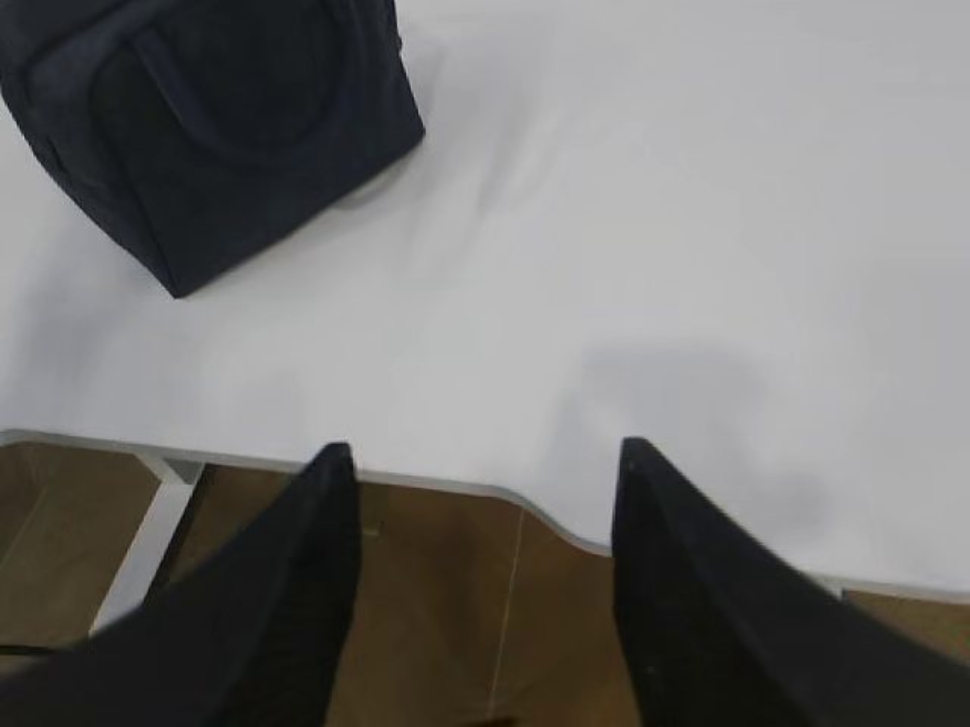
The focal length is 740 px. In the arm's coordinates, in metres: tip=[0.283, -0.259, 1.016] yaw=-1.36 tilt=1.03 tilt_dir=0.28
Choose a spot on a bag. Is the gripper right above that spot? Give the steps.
Bag: at (200, 124)
Going straight down, the gripper lands at: (536, 716)
Error right in the picture ≈ -0.173 m
Error up in the picture ≈ 0.297 m
Picture right, in the arm's axes = (cos(yaw), sin(yaw)) = (cos(-1.36), sin(-1.36)) = (0.209, -0.978)
Picture up, in the arm's axes = (-sin(yaw), cos(yaw)) = (0.978, 0.209)
Move = error right · picture right + error up · picture up = -0.173 · (0.209, -0.978) + 0.297 · (0.978, 0.209) = (0.254, 0.231) m
New position = tip + move = (0.283, -0.259) + (0.254, 0.231) = (0.537, -0.028) m
Length of the move = √(0.254² + 0.231²) = 0.343 m
Lined up (within 0.02 m)? 0.343 ≥ 0.02, so no
